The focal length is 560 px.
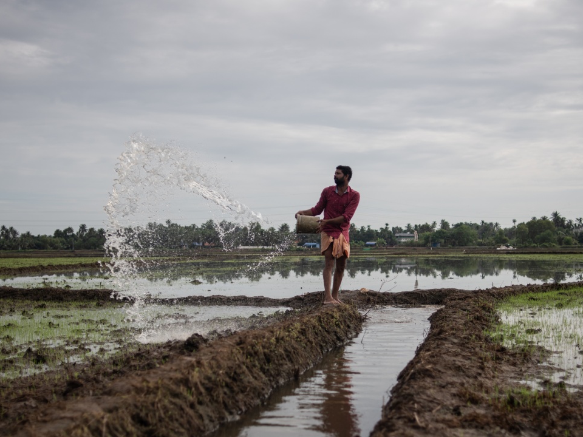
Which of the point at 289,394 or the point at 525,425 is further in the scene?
the point at 289,394

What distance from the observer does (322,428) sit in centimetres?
400

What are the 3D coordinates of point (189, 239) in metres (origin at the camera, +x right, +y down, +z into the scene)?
(-8.97, 1.85, 49.70)

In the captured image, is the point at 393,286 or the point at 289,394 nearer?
the point at 289,394

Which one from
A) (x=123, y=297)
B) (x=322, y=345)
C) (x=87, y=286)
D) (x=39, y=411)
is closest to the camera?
(x=39, y=411)

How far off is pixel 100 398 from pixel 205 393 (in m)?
0.76

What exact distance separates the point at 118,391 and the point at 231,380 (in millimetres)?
976

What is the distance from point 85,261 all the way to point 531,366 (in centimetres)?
3620

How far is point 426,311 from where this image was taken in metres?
10.8

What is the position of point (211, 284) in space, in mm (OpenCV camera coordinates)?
(-2525, 2087, 17915)

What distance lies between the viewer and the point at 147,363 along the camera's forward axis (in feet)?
16.8

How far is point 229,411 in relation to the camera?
433cm

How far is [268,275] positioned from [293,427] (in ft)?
64.1

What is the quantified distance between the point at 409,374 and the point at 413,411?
3.33 feet

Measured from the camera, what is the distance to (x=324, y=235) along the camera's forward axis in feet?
29.3

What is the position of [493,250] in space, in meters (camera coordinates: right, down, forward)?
(20.93, 3.31, 58.22)

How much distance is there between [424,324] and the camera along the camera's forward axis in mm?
8914

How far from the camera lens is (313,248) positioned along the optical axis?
72.1m

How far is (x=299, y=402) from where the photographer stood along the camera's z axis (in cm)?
467

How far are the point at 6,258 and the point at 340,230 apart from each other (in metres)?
39.6

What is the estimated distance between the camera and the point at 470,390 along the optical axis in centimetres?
437

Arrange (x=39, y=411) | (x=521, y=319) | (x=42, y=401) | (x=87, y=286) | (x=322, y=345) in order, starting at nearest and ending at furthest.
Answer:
(x=39, y=411)
(x=42, y=401)
(x=322, y=345)
(x=521, y=319)
(x=87, y=286)

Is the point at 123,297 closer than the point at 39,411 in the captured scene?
No
